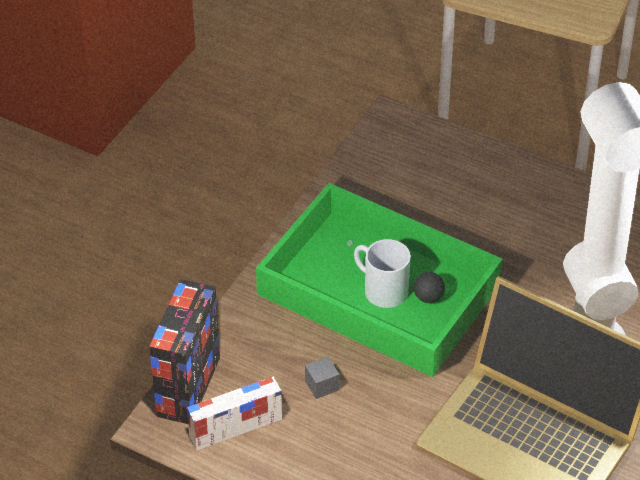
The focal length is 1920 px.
Along the camera's viewing axis, the cube at pixel 322,377 is 3.43 m out.
The distance from the camera to the box at pixel 185,350 comes out to 3.27 m.
The depth of the mug at pixel 385,272 is 3.52 m.
Comparing how far pixel 134,274 and the ball at pixel 429,287 are from the camera, the farther is pixel 134,274.
In this image, the depth of pixel 325,20 is roughly 5.36 m.
The distance separating the box at pixel 185,350 and the mug at pixel 385,272 is roughly 0.45 m.
